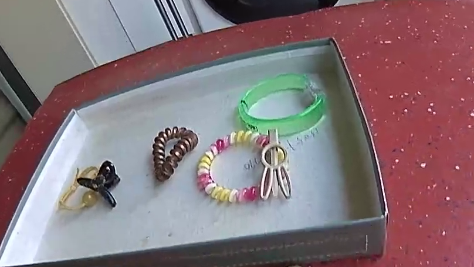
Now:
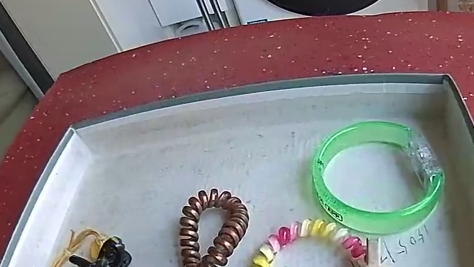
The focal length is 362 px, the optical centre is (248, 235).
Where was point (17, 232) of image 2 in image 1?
[35, 175]
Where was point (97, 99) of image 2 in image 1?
[89, 97]
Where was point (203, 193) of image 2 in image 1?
[168, 129]
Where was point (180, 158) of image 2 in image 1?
[153, 120]
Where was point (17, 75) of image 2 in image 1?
[6, 100]
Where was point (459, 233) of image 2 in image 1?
[340, 128]
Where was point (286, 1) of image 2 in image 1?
[246, 20]
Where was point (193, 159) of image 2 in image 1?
[162, 118]
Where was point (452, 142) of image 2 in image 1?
[337, 79]
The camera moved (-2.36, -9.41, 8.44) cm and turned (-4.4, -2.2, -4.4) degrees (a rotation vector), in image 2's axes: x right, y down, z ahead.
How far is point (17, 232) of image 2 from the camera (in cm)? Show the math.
Match in image 1: (35, 175)
Lens distortion: too large to triangulate
Depth ~ 22.0 cm
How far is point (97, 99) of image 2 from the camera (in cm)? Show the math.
Match in image 1: (89, 97)
Lens distortion: too large to triangulate
Depth ~ 35.8 cm
